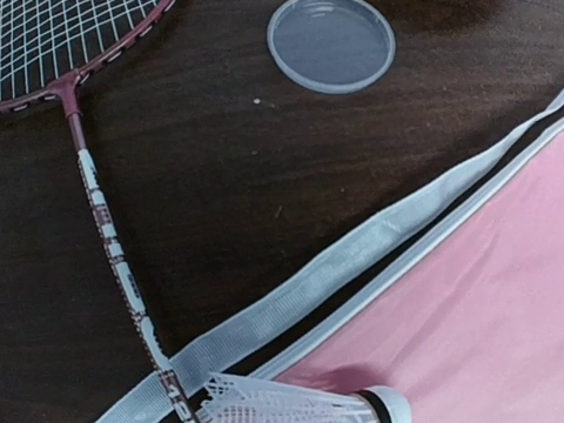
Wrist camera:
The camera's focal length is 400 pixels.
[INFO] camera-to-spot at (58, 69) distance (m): 0.186
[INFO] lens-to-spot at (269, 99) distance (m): 0.191
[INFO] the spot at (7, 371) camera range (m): 0.157
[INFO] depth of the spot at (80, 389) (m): 0.156
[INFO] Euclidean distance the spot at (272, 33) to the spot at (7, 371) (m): 0.221
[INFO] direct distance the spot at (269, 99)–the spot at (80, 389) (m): 0.166
